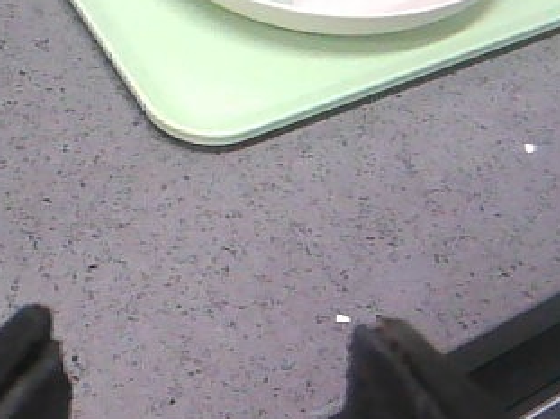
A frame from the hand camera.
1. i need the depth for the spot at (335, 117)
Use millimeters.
419 mm
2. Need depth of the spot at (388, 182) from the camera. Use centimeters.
39.7 cm
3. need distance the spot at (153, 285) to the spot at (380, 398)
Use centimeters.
24.8 cm
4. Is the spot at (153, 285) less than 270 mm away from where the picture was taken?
no
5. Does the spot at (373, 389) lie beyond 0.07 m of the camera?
yes
